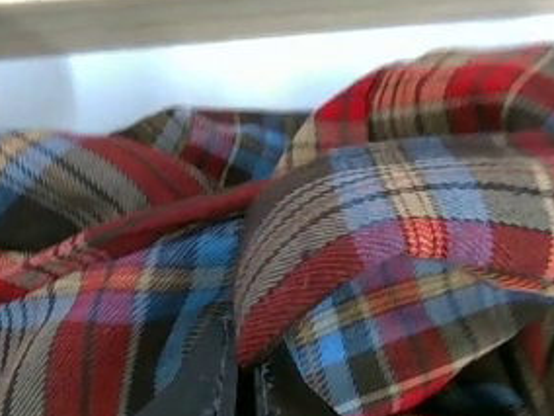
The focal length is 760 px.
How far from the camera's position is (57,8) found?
279 millimetres

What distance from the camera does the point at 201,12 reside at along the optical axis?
305 millimetres

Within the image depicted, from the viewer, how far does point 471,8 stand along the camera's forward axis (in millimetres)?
350

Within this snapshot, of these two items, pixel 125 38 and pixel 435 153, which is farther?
pixel 125 38

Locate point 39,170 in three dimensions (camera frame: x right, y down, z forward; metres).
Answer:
(-0.064, -0.010, 0.204)

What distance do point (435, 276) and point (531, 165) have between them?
0.240 ft

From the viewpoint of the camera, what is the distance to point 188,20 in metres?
0.309

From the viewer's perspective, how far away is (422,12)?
344mm

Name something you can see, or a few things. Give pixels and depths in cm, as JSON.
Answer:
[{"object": "shirt", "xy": [387, 243], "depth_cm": 11.4}]

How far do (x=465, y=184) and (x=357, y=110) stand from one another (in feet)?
0.412

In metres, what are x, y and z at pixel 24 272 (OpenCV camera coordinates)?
(-0.062, 0.016, 0.182)

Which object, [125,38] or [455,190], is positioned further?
[125,38]

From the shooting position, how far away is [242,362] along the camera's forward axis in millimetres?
118

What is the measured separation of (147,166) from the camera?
0.704ft

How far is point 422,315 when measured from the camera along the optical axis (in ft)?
0.631

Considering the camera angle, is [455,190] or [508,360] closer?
[455,190]

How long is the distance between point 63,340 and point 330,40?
21.4cm

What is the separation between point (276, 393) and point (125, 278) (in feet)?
0.270
